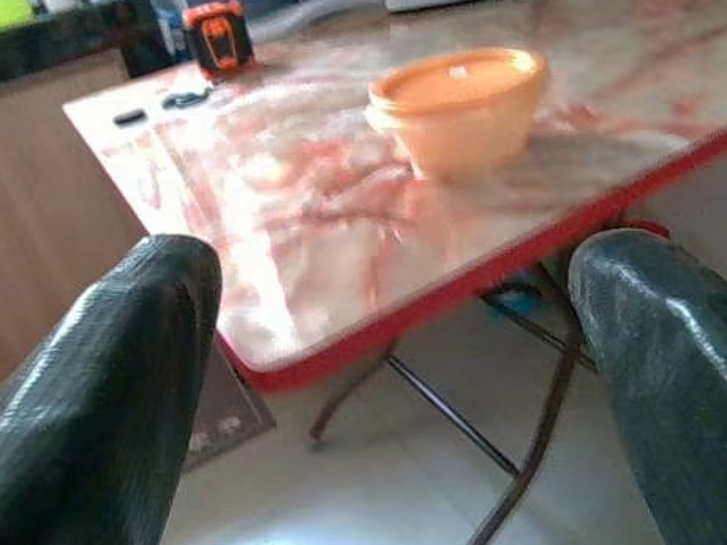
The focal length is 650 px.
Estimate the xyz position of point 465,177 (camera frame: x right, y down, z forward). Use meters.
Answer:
(0.071, -0.065, 0.438)

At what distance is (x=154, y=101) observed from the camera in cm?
86.5

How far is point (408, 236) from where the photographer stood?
1.259 ft

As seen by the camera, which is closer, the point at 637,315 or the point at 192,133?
the point at 637,315

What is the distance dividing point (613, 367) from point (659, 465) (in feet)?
0.05

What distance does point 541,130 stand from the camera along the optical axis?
1.580 feet

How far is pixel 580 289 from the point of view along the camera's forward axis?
10.5 cm

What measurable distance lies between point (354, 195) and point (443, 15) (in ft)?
2.00

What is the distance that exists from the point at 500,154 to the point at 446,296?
14.4cm

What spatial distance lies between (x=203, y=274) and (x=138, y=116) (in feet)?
2.54

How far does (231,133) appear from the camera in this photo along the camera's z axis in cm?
65.6

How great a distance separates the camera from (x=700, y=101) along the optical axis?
1.519 ft

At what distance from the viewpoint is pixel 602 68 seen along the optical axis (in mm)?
582

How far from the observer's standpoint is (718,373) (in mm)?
68

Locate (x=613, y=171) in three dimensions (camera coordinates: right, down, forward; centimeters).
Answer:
(15.7, -6.3, 39.7)

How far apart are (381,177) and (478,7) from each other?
60.6cm

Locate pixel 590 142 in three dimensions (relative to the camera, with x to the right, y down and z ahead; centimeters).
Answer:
(15.9, -9.1, 44.2)

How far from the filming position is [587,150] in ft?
1.42

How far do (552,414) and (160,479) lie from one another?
2.830ft

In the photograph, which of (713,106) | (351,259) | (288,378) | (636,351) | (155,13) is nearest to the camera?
(636,351)

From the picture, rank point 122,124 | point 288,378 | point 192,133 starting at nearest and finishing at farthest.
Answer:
point 288,378 → point 192,133 → point 122,124
